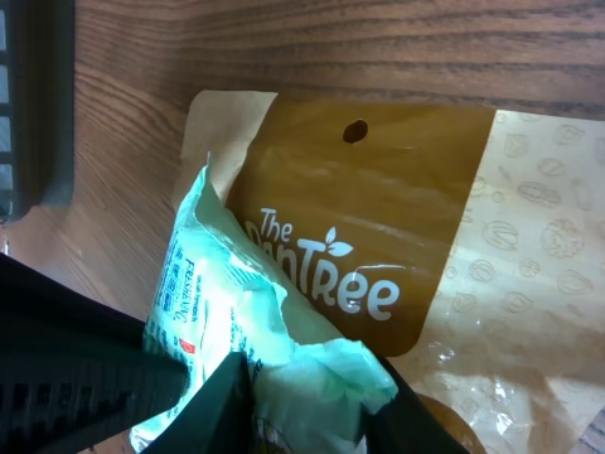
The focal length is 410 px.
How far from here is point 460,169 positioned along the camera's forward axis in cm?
9.3

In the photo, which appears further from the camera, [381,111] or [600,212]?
[381,111]

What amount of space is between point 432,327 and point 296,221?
4.3 centimetres

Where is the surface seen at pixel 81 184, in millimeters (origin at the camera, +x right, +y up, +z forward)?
(-188, 36, 354)

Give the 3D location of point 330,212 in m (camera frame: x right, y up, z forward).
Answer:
(0.007, 0.004, 0.104)

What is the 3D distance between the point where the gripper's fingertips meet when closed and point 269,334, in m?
0.018

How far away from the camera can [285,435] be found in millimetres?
78

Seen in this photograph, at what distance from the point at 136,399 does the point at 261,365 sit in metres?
0.055

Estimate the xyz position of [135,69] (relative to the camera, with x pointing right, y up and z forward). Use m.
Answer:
(-0.102, 0.096, 0.254)

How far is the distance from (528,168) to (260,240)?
0.226ft

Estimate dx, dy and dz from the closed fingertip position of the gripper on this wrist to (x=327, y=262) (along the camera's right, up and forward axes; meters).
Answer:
(0.002, 0.026, 0.006)

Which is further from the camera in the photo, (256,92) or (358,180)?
(256,92)

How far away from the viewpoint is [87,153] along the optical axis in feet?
1.099

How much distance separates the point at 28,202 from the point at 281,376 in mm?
358

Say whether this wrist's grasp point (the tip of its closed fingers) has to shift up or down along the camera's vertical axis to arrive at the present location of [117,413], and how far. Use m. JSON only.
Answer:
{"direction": "down", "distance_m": 0.018}

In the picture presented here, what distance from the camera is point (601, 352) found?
8.6cm

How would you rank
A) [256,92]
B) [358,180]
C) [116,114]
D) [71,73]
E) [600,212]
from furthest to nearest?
[71,73]
[116,114]
[256,92]
[358,180]
[600,212]

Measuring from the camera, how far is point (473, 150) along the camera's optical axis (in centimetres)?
9.3

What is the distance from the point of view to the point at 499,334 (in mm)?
90

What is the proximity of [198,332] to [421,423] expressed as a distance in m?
0.066

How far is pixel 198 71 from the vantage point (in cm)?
20.2

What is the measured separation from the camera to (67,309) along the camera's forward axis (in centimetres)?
11.7

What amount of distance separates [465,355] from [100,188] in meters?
0.305

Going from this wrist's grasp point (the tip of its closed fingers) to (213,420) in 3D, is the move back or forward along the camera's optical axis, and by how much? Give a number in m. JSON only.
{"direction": "back", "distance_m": 0.030}

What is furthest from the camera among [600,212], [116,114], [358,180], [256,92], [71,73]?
[71,73]

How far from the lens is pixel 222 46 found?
186mm
